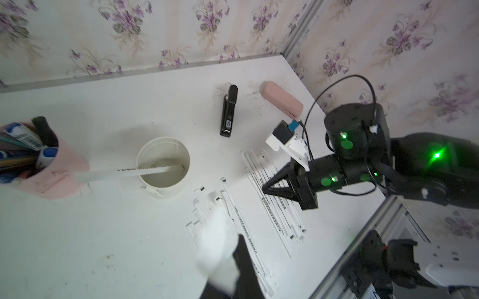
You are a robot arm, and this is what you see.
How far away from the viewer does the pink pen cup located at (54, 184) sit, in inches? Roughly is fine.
In camera coordinates, the pink pen cup located at (54, 184) has a depth of 11 in.

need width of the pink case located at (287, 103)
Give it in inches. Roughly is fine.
A grasp on the pink case located at (287, 103) requires a jaw opening of about 3 in.

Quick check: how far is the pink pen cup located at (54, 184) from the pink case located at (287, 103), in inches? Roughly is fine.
The pink pen cup located at (54, 184) and the pink case located at (287, 103) sit about 25 in from each other.

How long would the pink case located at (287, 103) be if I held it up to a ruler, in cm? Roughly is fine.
The span of the pink case located at (287, 103) along its longest direction is 16 cm.

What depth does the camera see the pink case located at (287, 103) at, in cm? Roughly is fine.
Seen from the camera, the pink case located at (287, 103) lies at a depth of 62 cm.

